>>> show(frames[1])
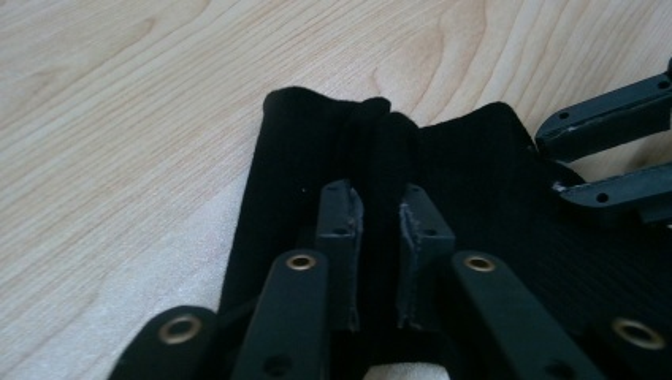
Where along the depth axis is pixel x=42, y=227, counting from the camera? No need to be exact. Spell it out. eleven centimetres
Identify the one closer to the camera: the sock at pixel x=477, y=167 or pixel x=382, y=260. pixel x=382, y=260
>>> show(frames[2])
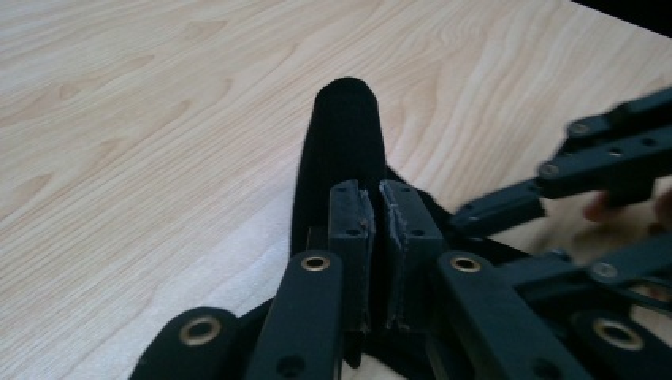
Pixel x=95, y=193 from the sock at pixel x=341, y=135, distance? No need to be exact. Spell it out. fourteen centimetres
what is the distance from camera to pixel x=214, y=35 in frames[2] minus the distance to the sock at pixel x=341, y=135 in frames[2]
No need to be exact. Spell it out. sixteen centimetres
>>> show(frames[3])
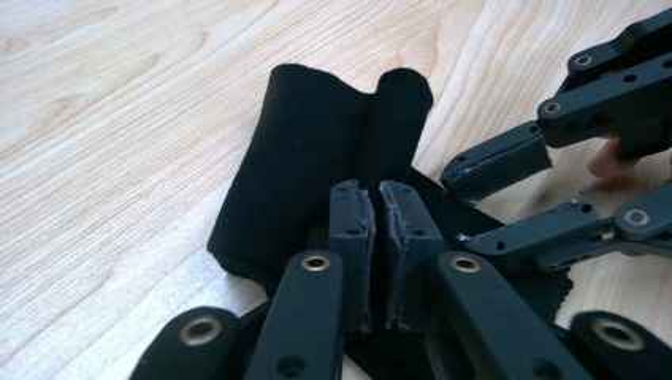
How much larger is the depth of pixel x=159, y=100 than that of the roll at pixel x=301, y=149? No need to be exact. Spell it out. six centimetres
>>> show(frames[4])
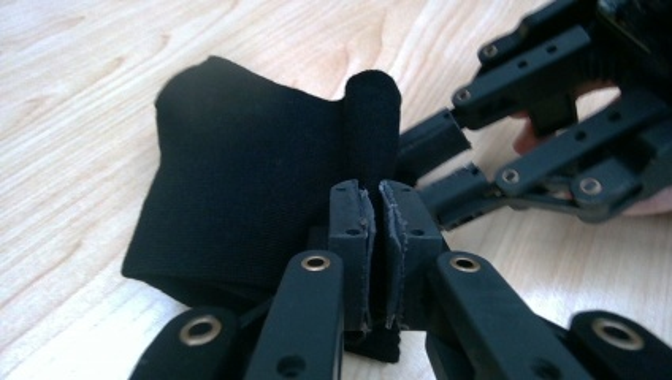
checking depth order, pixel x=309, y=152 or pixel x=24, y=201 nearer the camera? pixel x=309, y=152
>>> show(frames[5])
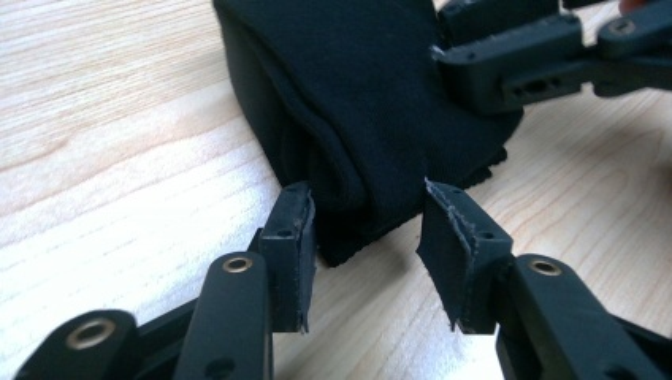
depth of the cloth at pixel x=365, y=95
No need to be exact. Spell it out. nine centimetres
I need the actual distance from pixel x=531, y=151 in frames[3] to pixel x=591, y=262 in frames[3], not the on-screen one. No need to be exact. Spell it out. six centimetres
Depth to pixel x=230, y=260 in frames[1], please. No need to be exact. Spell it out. ten centimetres
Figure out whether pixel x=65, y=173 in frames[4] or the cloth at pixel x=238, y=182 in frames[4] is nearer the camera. the cloth at pixel x=238, y=182 in frames[4]
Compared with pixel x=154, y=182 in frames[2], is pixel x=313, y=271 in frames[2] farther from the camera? no
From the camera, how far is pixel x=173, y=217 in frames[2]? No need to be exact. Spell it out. seventeen centimetres
